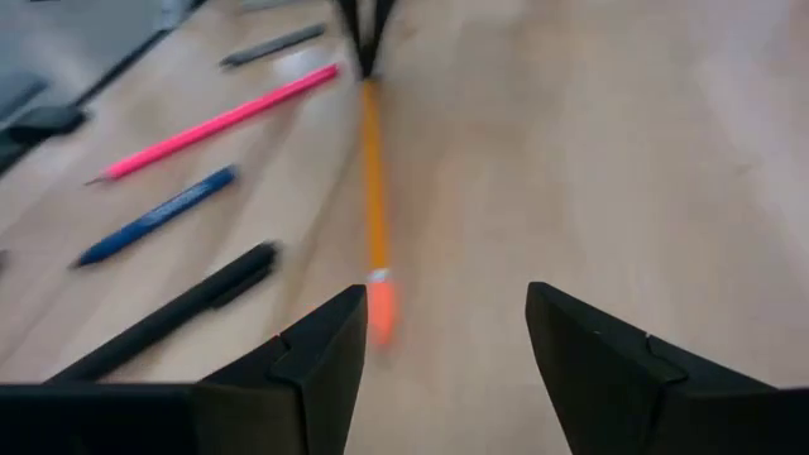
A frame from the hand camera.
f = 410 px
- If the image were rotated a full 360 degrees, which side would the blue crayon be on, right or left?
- left
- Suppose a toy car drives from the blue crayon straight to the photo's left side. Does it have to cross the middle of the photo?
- no
